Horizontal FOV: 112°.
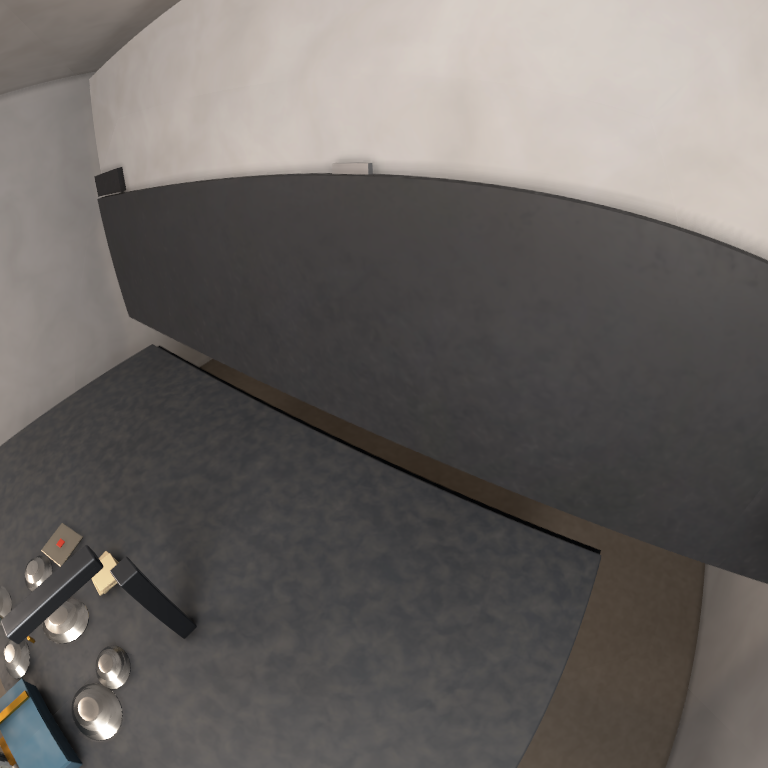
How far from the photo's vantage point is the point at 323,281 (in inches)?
44.69

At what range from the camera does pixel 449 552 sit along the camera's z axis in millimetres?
938

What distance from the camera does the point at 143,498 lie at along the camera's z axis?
1059 millimetres

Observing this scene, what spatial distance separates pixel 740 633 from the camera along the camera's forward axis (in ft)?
2.946

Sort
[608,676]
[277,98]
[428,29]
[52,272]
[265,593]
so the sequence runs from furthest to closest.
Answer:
[52,272] > [608,676] > [277,98] > [265,593] > [428,29]

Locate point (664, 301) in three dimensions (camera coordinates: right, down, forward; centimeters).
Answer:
(56.2, -16.5, 63.7)

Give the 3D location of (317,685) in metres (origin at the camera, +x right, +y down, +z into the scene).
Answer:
(-0.142, 0.644, 0.661)

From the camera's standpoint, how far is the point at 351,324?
1164mm

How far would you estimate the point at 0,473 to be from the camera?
106.9cm

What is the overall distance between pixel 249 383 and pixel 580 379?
8.685ft

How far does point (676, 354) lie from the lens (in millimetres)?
670

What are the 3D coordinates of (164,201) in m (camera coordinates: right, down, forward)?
(-0.951, -0.791, 1.395)

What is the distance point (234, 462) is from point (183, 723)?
31.99 inches

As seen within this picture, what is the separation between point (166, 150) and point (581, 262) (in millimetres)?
1657

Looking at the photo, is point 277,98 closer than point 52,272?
Yes

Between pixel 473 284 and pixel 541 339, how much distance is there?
20.2cm

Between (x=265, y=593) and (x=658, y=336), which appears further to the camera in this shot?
(x=265, y=593)

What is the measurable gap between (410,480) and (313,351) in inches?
21.46

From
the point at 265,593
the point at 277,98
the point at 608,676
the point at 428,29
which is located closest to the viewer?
the point at 428,29

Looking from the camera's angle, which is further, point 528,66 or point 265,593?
point 265,593

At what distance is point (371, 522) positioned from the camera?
102.2cm

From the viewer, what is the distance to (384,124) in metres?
0.824

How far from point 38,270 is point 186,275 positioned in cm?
134.6
